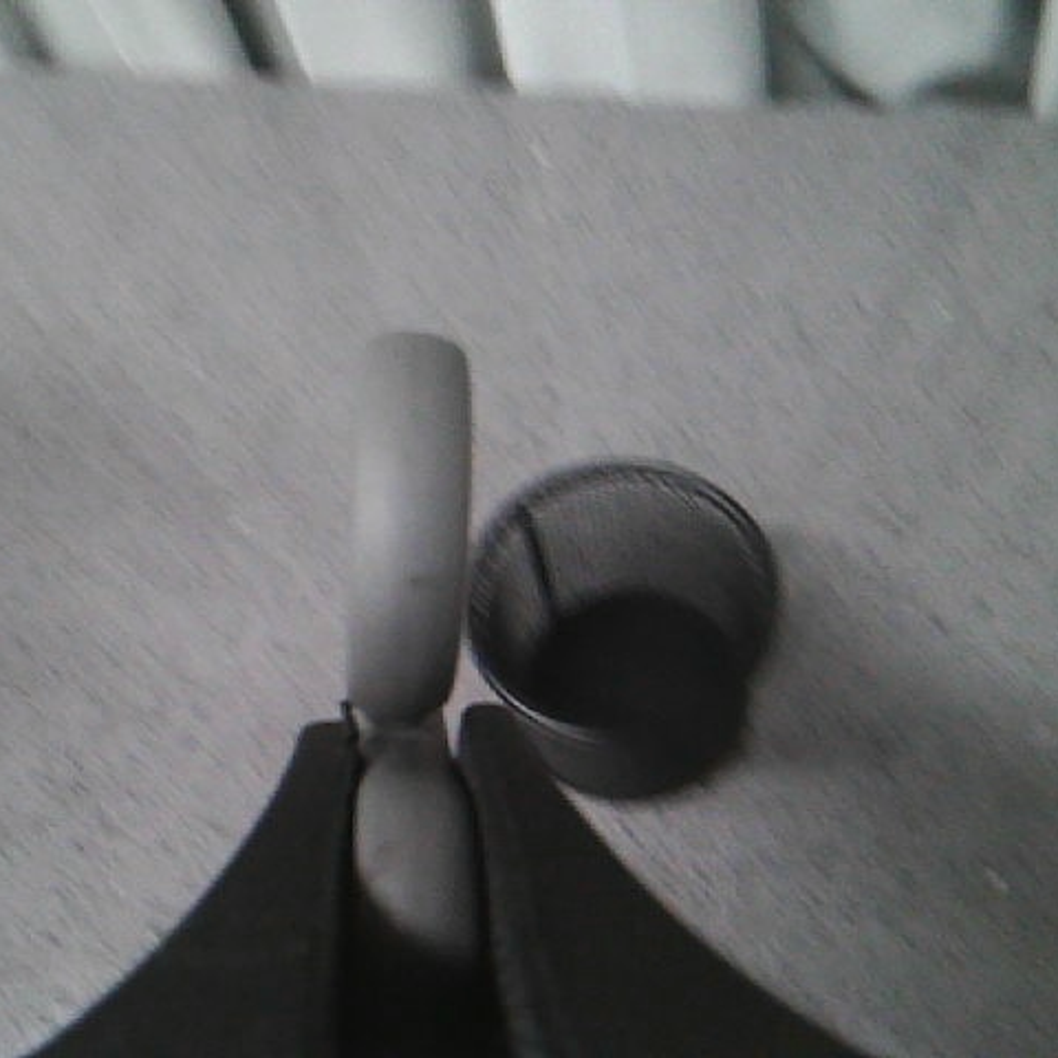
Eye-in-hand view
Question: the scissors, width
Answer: 1.0 centimeters

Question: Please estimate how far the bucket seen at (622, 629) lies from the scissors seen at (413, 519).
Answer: 31.8 centimeters

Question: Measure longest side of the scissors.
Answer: 3.6 centimeters

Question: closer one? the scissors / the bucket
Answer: the scissors

